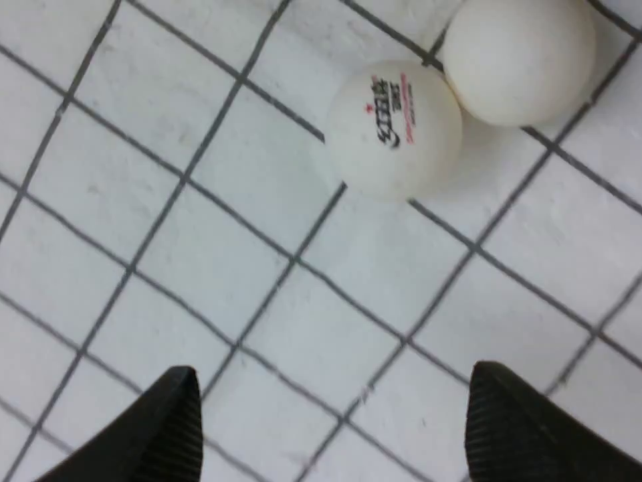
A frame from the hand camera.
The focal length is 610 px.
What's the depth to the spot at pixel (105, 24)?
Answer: Around 8.2 inches.
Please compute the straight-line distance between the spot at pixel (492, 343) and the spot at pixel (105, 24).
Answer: I get 6.8 inches.
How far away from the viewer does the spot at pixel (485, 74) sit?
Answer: The depth is 6.5 inches.
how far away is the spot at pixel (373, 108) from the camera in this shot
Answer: Approximately 6.5 inches.
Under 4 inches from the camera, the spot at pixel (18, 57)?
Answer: No.
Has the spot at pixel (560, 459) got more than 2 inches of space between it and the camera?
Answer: Yes.
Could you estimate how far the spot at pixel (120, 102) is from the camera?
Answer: Maybe 8.4 inches.
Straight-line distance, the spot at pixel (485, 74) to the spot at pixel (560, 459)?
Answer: Best guess: 4.5 inches.
